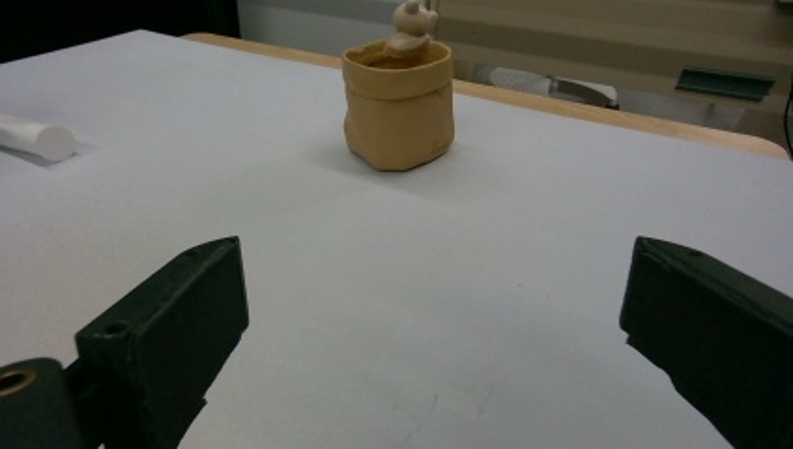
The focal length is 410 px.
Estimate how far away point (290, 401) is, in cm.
16.1
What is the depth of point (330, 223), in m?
0.25
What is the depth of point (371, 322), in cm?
19.2
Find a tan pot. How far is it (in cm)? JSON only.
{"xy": [401, 116], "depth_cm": 26.7}
